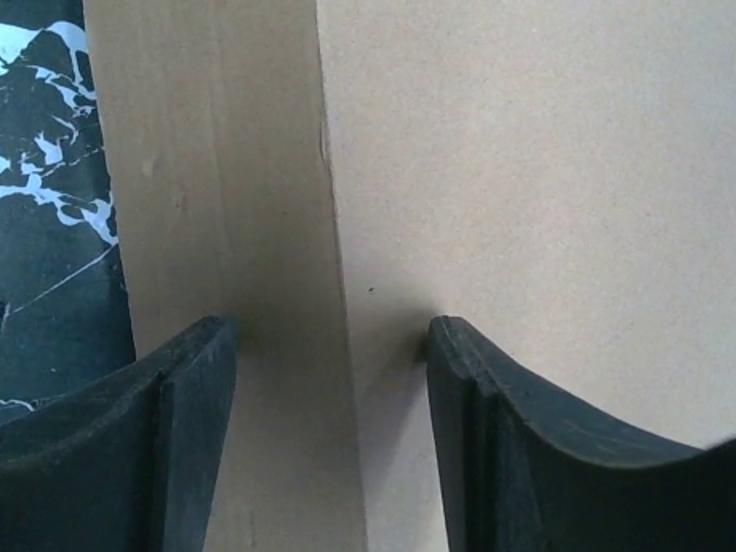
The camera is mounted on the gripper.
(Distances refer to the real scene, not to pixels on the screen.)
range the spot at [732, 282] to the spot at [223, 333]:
16.3cm
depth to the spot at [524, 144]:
15.9cm
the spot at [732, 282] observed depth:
20.2cm
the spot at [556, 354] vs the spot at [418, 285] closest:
the spot at [418, 285]
